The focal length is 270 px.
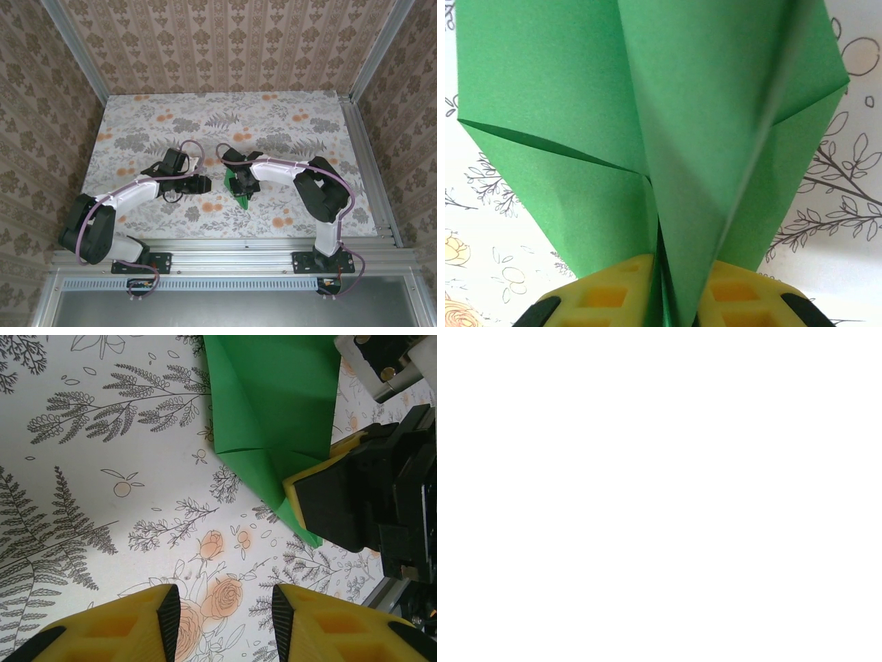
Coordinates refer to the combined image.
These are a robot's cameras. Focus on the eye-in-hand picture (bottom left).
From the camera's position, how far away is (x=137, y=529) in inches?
5.57

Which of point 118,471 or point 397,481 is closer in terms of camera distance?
point 397,481

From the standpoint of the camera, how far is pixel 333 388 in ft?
0.506

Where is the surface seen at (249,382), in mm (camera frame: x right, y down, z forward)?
(19, -74, 169)

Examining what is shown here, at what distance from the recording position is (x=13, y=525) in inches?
4.35

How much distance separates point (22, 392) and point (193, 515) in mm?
101

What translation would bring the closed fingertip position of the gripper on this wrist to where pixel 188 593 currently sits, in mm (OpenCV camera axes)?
(-21, 23, 68)

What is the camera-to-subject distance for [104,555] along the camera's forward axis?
0.132m

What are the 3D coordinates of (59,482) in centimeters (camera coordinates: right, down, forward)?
(-7.3, -0.7, 12.0)

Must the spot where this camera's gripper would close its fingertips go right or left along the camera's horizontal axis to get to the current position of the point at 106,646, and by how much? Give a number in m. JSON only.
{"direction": "left", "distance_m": 0.027}

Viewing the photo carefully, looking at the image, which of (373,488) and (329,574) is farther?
(329,574)

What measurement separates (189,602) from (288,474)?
112 mm

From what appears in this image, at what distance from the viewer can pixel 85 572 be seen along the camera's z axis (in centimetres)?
12.7

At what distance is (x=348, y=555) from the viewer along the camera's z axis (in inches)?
10.64

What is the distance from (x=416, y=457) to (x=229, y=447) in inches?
3.88

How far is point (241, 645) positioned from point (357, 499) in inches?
5.04

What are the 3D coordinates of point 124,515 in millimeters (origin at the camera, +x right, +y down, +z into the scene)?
(-50, 8, 137)

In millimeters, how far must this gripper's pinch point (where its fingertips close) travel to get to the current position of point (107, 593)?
72

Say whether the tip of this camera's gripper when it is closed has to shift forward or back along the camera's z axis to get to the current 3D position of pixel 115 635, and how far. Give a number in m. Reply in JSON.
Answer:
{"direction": "back", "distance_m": 0.021}

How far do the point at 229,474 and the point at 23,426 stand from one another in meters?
0.111

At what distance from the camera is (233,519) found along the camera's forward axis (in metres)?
0.180

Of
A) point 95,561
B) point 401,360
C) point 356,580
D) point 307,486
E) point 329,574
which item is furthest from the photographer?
point 356,580

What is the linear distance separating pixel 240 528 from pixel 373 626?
0.124m

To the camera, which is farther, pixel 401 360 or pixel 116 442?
pixel 116 442

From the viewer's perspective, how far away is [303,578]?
0.228 metres

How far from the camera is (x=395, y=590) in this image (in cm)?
34.1

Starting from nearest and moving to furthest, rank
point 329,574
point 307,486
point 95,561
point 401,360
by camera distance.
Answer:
point 401,360 → point 95,561 → point 307,486 → point 329,574
